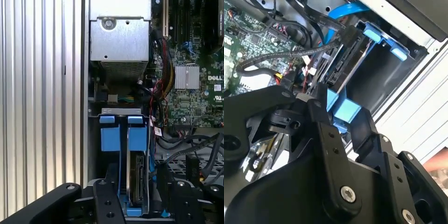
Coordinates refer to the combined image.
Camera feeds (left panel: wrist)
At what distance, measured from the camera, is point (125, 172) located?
0.753 ft

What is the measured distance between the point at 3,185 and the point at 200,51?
455mm

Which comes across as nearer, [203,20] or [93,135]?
[93,135]

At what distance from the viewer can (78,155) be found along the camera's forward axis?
1.194 feet

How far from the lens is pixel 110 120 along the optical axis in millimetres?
203

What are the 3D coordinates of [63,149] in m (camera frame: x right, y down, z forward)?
(-0.094, 0.073, 0.365)

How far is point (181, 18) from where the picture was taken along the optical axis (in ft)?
1.085

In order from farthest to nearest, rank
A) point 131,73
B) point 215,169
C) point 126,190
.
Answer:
point 215,169 → point 131,73 → point 126,190

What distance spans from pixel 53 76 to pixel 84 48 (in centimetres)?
19.3

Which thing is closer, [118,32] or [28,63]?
[118,32]

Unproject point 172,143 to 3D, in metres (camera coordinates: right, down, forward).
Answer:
(0.110, 0.058, 0.331)

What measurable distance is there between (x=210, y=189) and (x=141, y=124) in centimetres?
11.4

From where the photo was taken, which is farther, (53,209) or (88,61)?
(88,61)

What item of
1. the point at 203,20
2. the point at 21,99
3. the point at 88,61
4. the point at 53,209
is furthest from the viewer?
the point at 21,99

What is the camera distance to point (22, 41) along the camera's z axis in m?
0.372

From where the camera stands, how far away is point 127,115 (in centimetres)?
20.8

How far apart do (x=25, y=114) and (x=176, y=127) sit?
0.289 meters

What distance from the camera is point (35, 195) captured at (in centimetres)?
36.7

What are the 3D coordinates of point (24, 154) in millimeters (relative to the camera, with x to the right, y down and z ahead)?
(-172, 83, 370)

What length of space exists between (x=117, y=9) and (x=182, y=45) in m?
0.183

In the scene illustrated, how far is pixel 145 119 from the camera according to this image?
0.207m

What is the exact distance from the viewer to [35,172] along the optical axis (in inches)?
14.48
